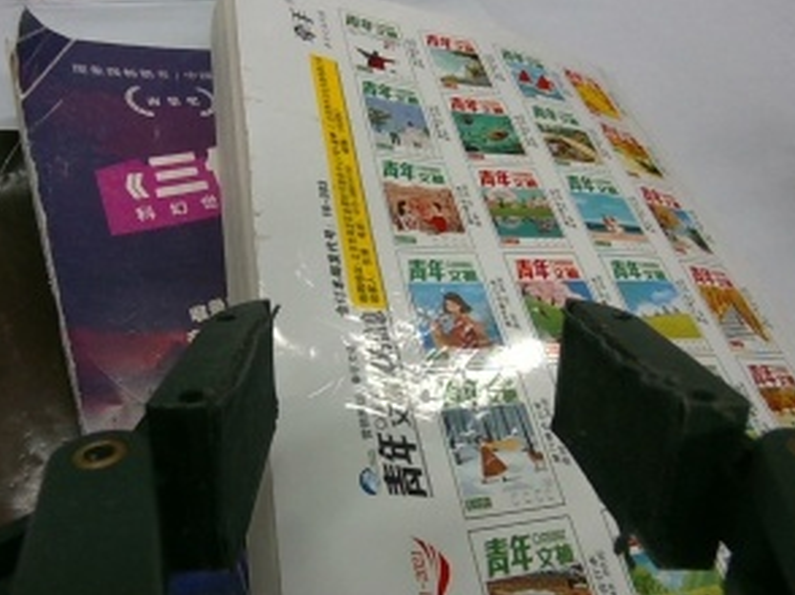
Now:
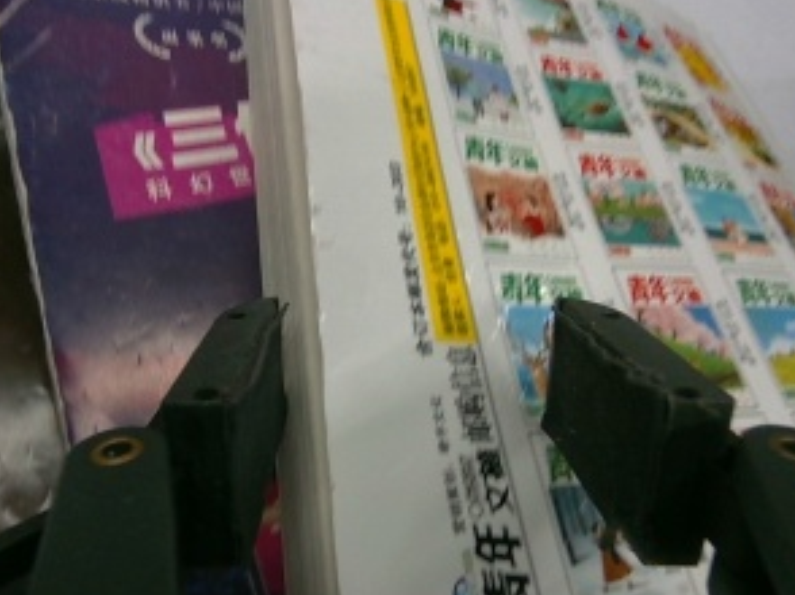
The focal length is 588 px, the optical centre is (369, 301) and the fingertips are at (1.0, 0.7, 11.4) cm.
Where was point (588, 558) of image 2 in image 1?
[471, 459]
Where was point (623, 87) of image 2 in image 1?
[521, 118]
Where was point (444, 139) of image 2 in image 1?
[365, 162]
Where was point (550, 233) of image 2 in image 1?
[451, 230]
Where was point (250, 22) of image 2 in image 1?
[217, 86]
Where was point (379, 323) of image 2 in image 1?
[306, 291]
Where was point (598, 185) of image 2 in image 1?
[495, 193]
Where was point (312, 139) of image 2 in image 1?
[255, 164]
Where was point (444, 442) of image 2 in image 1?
[357, 376]
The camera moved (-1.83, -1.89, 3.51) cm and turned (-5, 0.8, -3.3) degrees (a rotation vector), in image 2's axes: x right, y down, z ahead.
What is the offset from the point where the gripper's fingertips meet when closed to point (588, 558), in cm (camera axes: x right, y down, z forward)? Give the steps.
In image 1: (471, 459)
Lens distortion: small
Corrected for the turn = (471, 459) rotated by (5, -0.8, 3.3) degrees = (453, 410)
Shift in y = 410 − 558 = -148 px
Pixels from centre = 410 − 301 = 109 px
Depth = (focal length × move down − pixels from centre × move ahead) / shift = (588 × (-1.89) − 109 × 3.51) / (-148) = (-1111.32 − 382.59) / (-148) = -1493.91 / (-148) = 10.1 cm
Right of the camera = (x − centre x) × depth / focal length = (588 − 369) × 10.1 / 588 = 3.8 cm
Down from the camera = (y − centre y) × depth / focal length = (558 − 301) × 10.1 / 588 = 4.4 cm
From the fingertips = (right, down, depth) − fingertips = (3.8, 4.4, 10.1) − (1.0, 0.7, 11.4) = (2.8, 3.7, -1.3) cm
Between the fingers? no
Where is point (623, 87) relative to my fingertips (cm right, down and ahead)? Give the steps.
In image 1: (521, 118)
Lens distortion: small
Corrected for the turn = (521, 118) rotated by (5, -0.8, 3.3) degrees = (529, 70)
Shift in x = 529 − 623 = -94 px
Pixels from centre = 529 − 369 = 160 px
Depth = (focal length × move right − pixels from centre × move ahead) / shift = (588 × (-1.83) − 160 × 3.51) / (-94) = (-1076.04 − 561.6) / (-94) = -1637.64 / (-94) = 17.4 cm
Right of the camera = (x − centre x) × depth / focal length = (623 − 369) × 17.4 / 588 = 7.5 cm
Down from the camera = (y − centre y) × depth / focal length = (87 − 301) × 17.4 / 588 = -6.3 cm
From the fingertips = (right, down, depth) − fingertips = (7.5, -6.3, 17.4) − (1.0, 0.7, 11.4) = (6.5, -7.0, 6.0) cm
Between the fingers? no
